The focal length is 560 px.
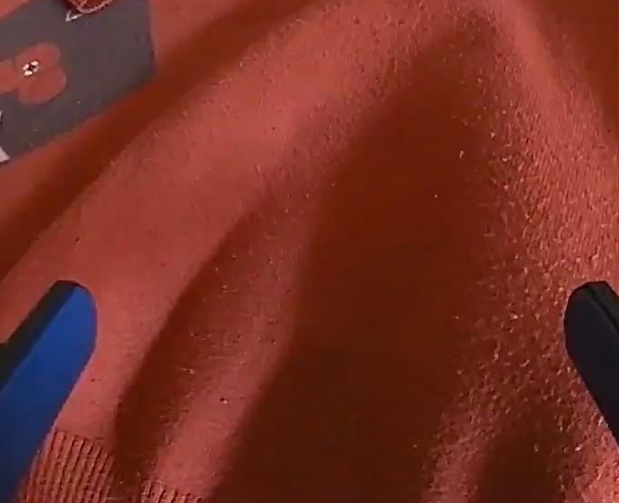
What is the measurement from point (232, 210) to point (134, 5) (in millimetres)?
173

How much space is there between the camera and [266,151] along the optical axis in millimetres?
200

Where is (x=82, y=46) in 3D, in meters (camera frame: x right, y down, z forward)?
(-0.128, -0.108, 0.278)

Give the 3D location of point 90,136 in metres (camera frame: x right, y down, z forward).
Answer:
(-0.101, -0.049, 0.240)

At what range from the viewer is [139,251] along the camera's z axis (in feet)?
0.612

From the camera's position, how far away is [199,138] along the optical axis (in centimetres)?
20.0

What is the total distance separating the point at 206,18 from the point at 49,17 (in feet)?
0.385

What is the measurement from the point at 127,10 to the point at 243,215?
17.6 cm

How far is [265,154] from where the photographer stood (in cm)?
20.0

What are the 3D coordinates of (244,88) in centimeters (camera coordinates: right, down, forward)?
(-2.6, -6.3, 21.1)

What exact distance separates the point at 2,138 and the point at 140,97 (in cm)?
8.5

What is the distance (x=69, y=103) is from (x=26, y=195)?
56 millimetres

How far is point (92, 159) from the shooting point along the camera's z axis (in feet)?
0.760

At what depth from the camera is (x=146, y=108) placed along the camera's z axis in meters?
0.237

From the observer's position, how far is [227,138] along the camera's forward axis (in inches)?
7.90

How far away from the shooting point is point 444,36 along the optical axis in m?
0.202

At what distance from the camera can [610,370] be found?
8.9 centimetres
